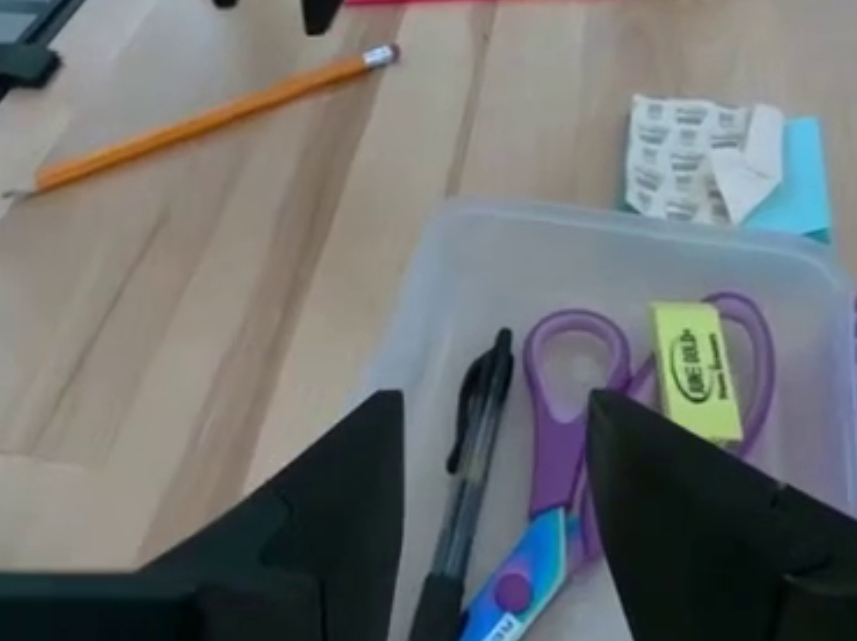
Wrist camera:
Along the camera's depth axis, the purple-handled scissors near 560,549 relative to the orange pencil near 54,177 is closer.
Vertical direction in the photo, the purple-handled scissors near 560,549 to the pen near 488,377: up.
Direction to move the gripper sideways, away from the orange pencil near 54,177: right.
To place the orange pencil near 54,177 at the pen near 488,377, the robot would have to move it horizontally to the right in the image.
The sideways direction that takes the gripper toward the purple-handled scissors near 560,549 is right.
The way the orange pencil near 54,177 must go, vertically in the frame, to land at the purple-handled scissors near 560,549 is down.
